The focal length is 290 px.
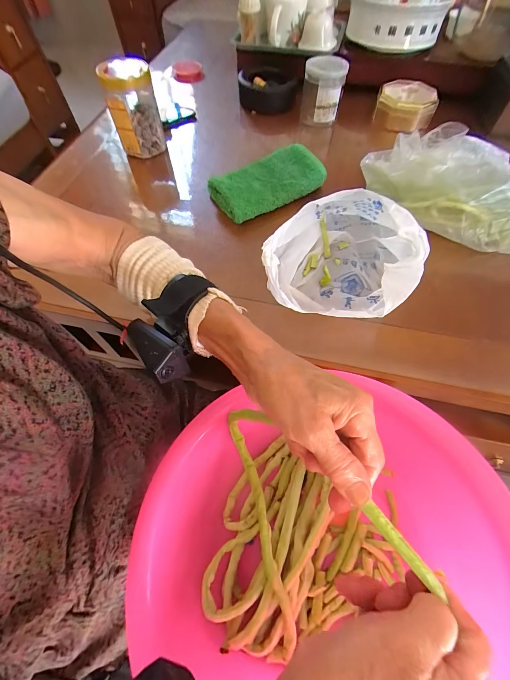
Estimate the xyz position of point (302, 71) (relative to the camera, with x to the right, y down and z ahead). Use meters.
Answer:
(0.105, -0.594, 0.650)

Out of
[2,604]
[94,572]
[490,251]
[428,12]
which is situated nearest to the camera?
[2,604]

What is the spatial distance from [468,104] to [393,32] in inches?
9.54

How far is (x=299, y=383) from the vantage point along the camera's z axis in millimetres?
190

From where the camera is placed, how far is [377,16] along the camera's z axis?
63.5 cm

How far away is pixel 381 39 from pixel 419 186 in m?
0.50

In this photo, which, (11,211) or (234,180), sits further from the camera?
(234,180)

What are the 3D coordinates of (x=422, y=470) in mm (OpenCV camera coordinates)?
(152, 118, 267)

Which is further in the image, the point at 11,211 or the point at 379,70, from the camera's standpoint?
the point at 379,70

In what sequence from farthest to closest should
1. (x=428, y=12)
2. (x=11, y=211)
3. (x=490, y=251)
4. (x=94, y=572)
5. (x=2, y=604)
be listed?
(x=428, y=12), (x=490, y=251), (x=94, y=572), (x=2, y=604), (x=11, y=211)

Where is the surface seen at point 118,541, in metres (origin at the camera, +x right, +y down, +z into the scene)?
(-0.130, 0.191, 0.279)

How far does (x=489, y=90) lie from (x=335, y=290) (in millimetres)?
697

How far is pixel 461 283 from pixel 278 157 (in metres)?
0.39

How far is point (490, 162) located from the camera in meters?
0.45

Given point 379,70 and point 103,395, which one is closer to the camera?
point 103,395

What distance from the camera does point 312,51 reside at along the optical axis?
67.6 cm

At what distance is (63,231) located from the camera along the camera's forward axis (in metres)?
0.23

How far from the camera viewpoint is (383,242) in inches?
17.73

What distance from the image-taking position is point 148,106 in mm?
541

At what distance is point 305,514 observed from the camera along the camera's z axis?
300mm

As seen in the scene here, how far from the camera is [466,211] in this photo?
1.391ft

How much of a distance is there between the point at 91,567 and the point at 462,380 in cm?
44.3

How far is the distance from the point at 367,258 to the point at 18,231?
424mm
